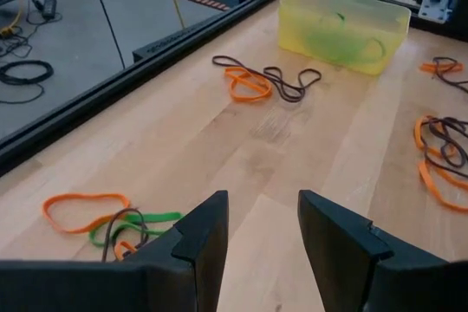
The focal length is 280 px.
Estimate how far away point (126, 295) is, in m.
0.035
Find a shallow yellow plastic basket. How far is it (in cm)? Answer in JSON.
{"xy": [348, 33], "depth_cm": 39.9}
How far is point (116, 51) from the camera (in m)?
2.046
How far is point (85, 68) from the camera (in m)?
1.873
